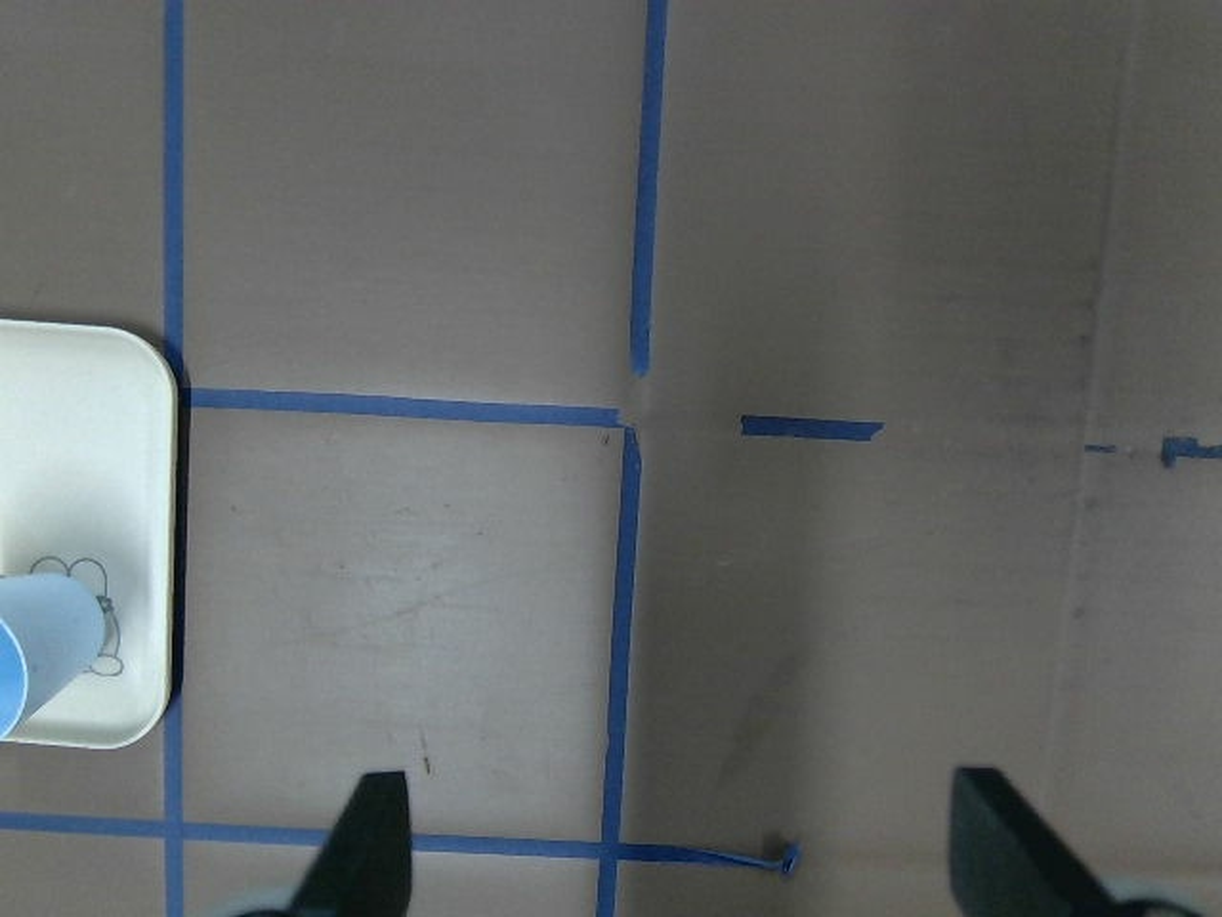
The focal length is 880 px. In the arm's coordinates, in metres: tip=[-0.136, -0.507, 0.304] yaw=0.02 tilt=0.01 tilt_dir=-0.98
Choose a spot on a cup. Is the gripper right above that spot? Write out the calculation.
Cup: pixel (52, 625)
Going straight down, the gripper lands at: (636, 504)
Gap right in the picture ≈ -0.280 m
Gap up in the picture ≈ -0.045 m
Picture right, in the arm's axes = (cos(yaw), sin(yaw)) = (cos(0.02), sin(0.02)) = (1.000, 0.020)
Picture up, in the arm's axes = (-sin(yaw), cos(yaw)) = (-0.020, 1.000)
Move = gap right × picture right + gap up × picture up = -0.280 × (1.000, 0.020) + (-0.045) × (-0.020, 1.000) = (-0.279, -0.051) m
Target = tip + move = (-0.136, -0.507) + (-0.279, -0.051) = (-0.415, -0.558) m
Distance to move = √((-0.279)² + (-0.051)²) = 0.284 m
Lined up (within 0.02 m)? 0.284 ≥ 0.02, so no
